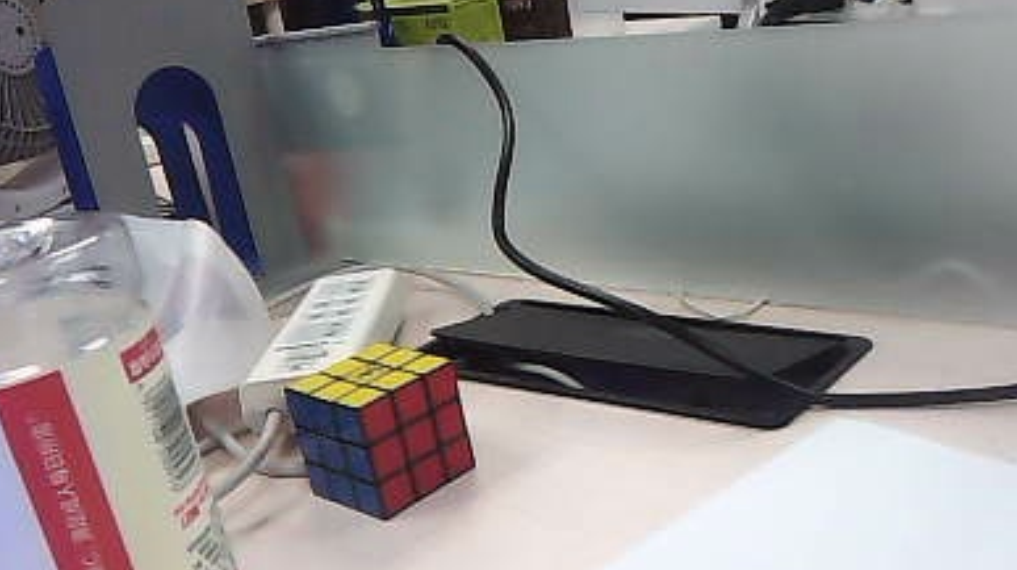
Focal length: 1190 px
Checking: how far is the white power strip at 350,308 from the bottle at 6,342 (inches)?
17.9 in

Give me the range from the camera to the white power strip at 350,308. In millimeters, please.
714 mm

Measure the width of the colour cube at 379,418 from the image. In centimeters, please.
7.8 cm

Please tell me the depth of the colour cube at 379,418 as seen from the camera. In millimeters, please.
537 mm

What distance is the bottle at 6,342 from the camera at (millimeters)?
262 mm

